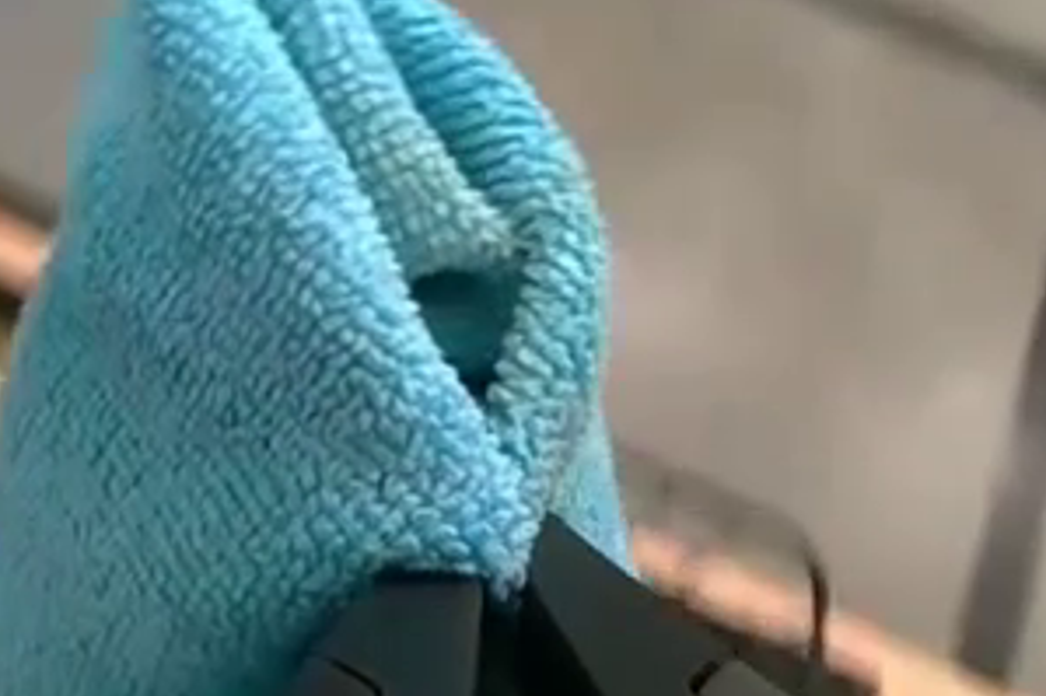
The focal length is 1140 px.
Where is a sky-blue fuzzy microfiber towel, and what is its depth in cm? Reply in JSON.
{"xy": [299, 396], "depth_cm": 9.3}
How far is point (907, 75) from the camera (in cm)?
171.7
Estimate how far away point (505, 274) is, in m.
0.10
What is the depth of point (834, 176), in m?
1.62
